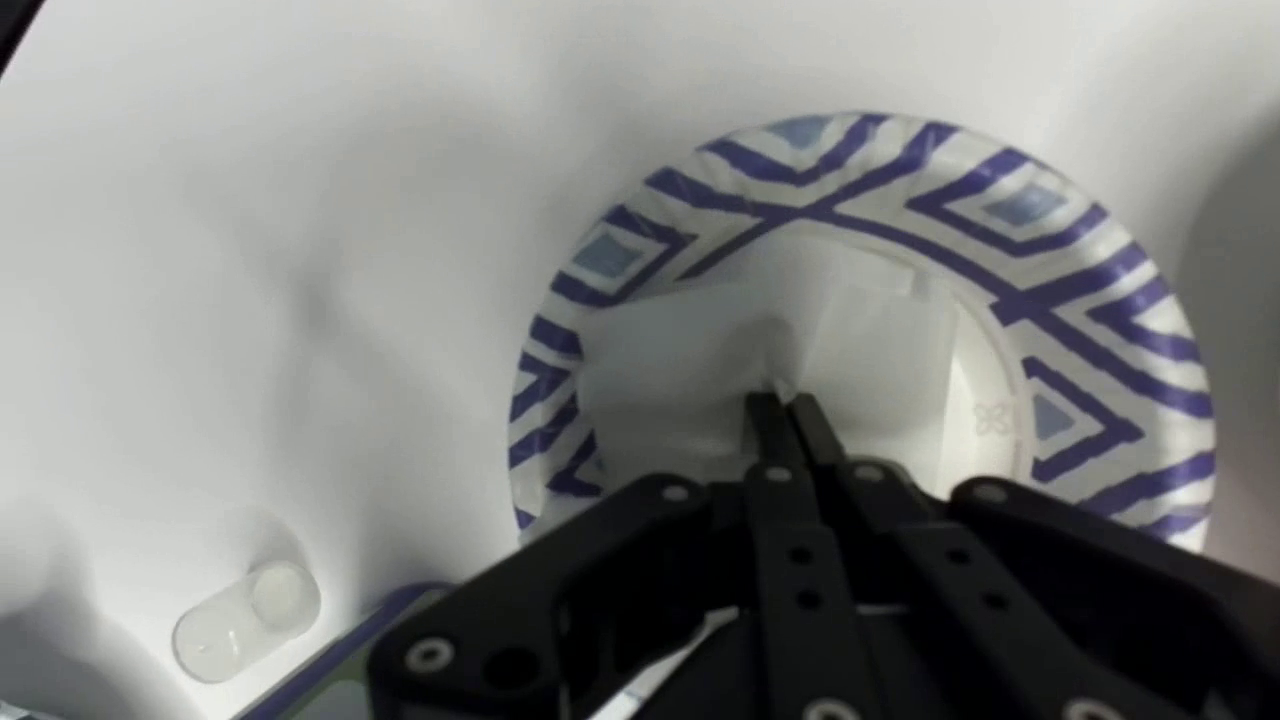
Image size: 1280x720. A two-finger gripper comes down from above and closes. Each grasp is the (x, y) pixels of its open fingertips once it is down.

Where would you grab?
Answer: [[225, 546], [309, 670]]

